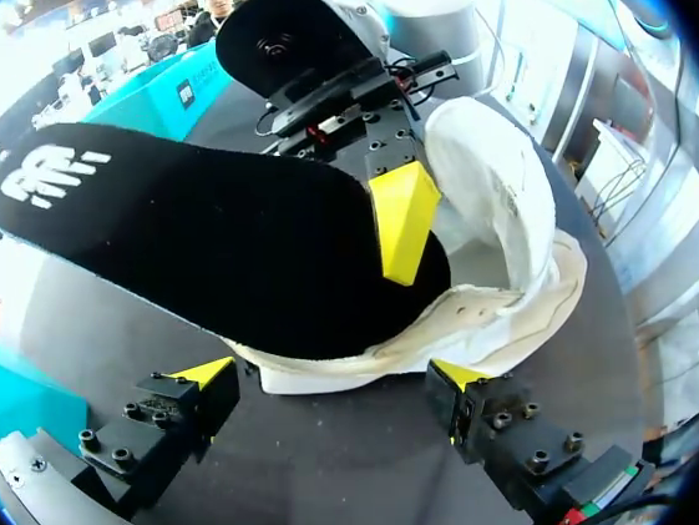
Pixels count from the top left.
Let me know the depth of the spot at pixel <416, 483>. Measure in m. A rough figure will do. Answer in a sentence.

I'd say 0.13m.

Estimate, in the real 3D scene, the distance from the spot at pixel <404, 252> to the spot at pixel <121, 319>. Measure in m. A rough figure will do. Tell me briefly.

About 0.29m, straight-line.

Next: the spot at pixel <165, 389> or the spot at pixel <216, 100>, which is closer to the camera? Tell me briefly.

The spot at pixel <165, 389>, I think.

